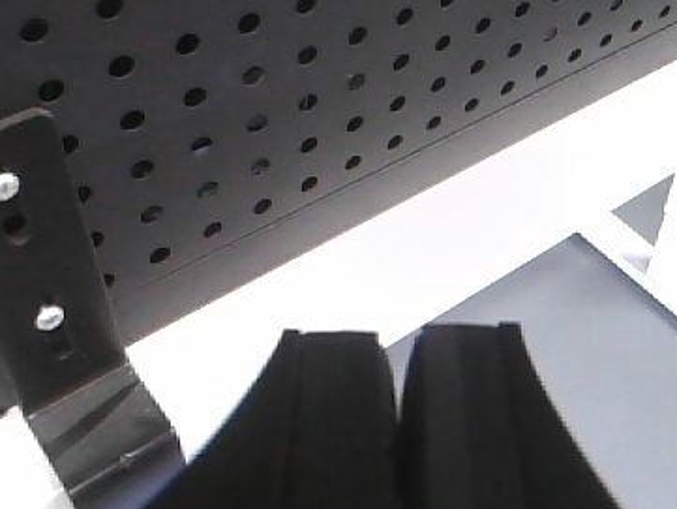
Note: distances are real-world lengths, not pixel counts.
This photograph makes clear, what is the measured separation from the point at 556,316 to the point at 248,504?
133.5cm

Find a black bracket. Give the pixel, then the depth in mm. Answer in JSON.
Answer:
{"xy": [32, 280], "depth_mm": 231}

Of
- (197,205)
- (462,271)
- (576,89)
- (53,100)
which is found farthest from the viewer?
(576,89)

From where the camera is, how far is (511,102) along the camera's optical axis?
1.011 ft

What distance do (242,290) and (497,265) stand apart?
87 millimetres

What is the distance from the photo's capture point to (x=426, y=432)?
8.9 centimetres

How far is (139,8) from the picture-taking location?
7.89 inches

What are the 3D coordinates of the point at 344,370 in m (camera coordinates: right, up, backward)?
(0.001, -0.012, -0.100)

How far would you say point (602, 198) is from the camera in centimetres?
33.6

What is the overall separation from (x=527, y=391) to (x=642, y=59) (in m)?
0.28

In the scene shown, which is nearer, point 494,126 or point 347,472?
point 347,472

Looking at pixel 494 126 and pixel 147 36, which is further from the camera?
pixel 494 126

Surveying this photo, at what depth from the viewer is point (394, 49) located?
0.839ft

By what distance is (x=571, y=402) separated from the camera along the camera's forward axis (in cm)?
126.8

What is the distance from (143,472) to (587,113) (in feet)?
0.66

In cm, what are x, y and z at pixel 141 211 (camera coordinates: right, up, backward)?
(-5.1, 1.1, -24.2)

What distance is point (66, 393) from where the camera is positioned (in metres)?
0.26

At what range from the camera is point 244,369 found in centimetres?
27.7
